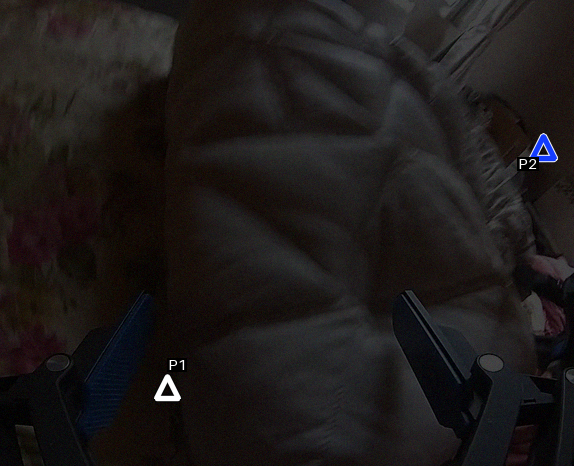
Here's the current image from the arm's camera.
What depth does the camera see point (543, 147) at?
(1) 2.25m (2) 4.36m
(1) 2.25m

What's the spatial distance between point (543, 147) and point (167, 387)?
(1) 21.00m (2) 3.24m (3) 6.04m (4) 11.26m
(2) 3.24m

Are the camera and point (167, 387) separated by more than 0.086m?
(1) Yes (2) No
(1) Yes

